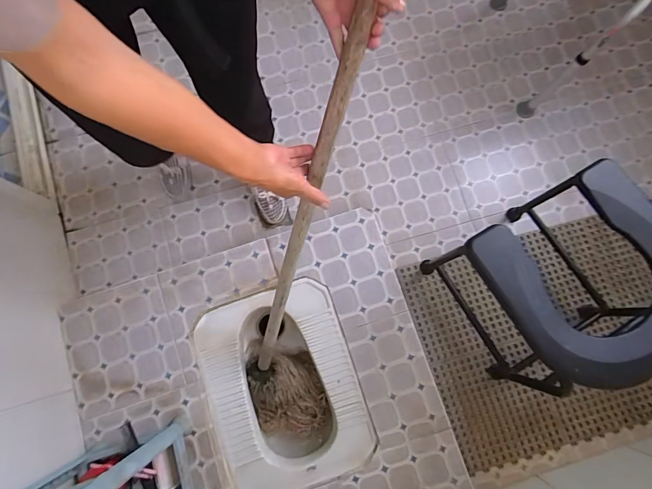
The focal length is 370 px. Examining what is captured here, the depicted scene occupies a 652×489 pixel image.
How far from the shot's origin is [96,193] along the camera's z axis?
3.641 feet

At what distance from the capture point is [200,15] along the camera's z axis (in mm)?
459

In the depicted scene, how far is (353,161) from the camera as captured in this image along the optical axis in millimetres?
1162

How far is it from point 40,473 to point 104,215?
666mm

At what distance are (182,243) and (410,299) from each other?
0.699m

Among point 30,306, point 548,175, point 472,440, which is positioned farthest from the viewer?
point 548,175

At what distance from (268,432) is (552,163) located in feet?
3.912

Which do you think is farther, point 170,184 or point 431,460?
point 170,184

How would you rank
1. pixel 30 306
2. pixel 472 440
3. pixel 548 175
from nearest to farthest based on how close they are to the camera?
pixel 30 306, pixel 472 440, pixel 548 175

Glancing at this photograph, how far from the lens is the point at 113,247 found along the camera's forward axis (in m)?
1.085

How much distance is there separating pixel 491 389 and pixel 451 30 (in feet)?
3.841

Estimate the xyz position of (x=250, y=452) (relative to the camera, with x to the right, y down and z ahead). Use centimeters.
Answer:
(-19.1, 52.3, 92.6)

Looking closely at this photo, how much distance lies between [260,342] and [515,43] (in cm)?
130.9

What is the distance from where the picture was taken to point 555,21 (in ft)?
4.435

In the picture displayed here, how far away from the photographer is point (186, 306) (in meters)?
0.965

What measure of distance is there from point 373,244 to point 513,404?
23.98 inches

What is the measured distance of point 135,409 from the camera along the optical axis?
92.3 cm

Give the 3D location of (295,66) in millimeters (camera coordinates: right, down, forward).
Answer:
(-102, -589, 1225)

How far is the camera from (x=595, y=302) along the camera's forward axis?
1054 millimetres

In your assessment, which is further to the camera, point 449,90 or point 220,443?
point 449,90

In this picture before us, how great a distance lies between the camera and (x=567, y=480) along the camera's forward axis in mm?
985

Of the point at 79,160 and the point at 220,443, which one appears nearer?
the point at 220,443

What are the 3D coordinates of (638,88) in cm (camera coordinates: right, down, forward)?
(104.6, -52.4, 126.6)
